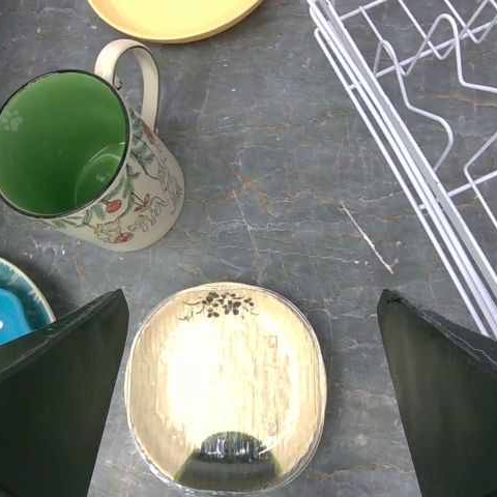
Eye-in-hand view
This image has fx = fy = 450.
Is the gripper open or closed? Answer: The gripper is open.
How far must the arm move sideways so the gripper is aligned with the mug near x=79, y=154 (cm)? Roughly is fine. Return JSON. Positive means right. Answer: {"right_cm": -14}
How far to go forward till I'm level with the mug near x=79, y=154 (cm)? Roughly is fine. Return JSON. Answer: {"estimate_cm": 21}
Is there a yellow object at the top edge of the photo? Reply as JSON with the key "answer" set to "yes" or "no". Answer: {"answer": "yes"}
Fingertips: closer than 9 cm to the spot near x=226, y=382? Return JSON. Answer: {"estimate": false}
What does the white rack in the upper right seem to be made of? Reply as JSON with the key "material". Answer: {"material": "coated metal wire"}
